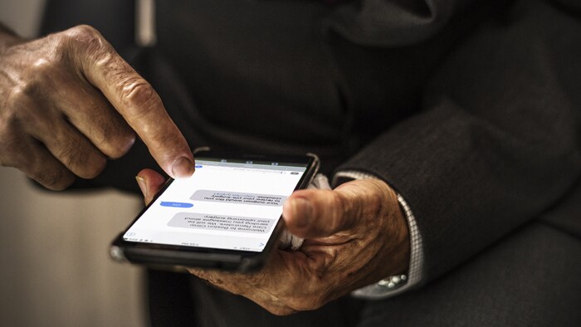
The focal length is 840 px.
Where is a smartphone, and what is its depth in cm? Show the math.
Pixel: (217, 212)
Edge pixels: (115, 259), (318, 166)
Size in the image = √((318 − 115)² + (259 − 166)²) = 223 px
Physical size ≈ 12.9 cm
Depth = focal length × physical size ÷ size in the image = 840 × 12.9 ÷ 223 = 48.6 cm
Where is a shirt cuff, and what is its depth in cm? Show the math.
Pixel: (416, 251)
Edge pixels: (369, 173), (402, 291)
Size in the image = √((402 − 369)² + (291 − 173)²) = 123 px
Physical size ≈ 8.2 cm
Depth = focal length × physical size ÷ size in the image = 840 × 8.2 ÷ 123 = 56.0 cm
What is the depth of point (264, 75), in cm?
62.7
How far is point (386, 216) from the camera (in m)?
0.520
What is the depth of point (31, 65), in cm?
51.4
